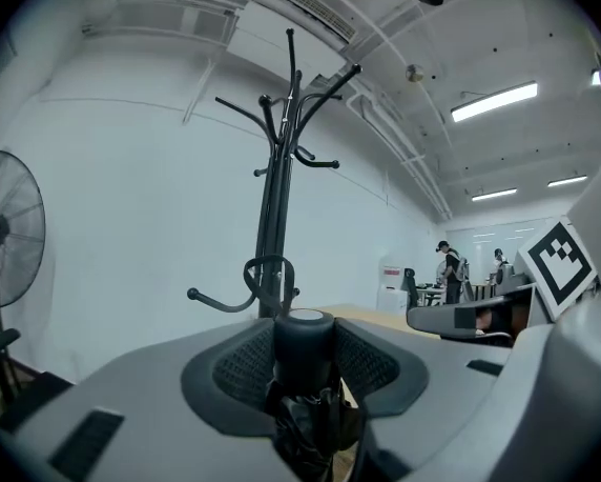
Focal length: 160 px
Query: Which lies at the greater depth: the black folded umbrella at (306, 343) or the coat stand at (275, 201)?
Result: coat stand
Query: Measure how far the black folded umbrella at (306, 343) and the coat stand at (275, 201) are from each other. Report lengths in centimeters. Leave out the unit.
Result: 26.8
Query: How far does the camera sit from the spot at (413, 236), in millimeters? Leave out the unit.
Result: 2836
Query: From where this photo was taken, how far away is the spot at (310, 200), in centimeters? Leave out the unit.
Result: 145.2
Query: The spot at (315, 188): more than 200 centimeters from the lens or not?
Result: No
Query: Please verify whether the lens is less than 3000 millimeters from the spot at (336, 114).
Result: Yes
